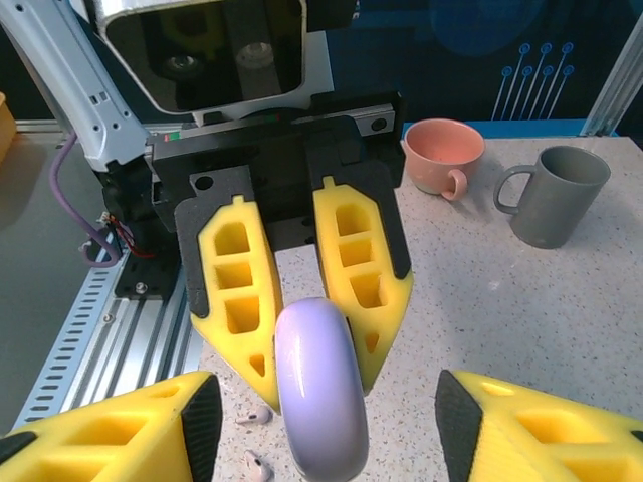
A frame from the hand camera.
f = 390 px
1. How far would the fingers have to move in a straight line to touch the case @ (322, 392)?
0.3 cm
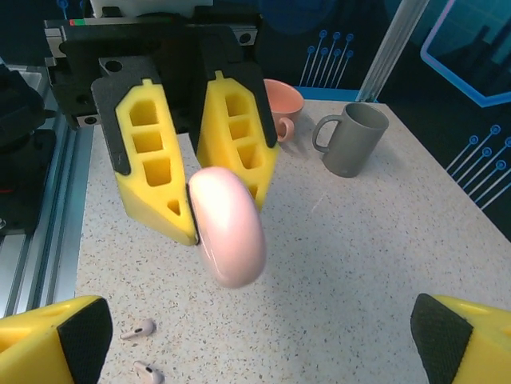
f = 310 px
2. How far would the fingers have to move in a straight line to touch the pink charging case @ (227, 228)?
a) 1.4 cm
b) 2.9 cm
b)
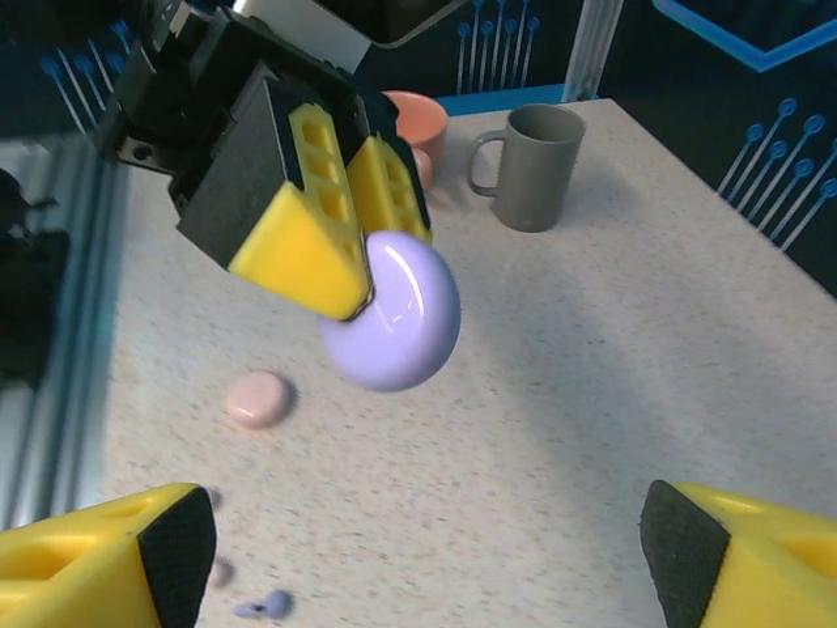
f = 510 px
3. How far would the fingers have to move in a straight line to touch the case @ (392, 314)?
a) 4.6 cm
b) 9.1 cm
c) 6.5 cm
c)
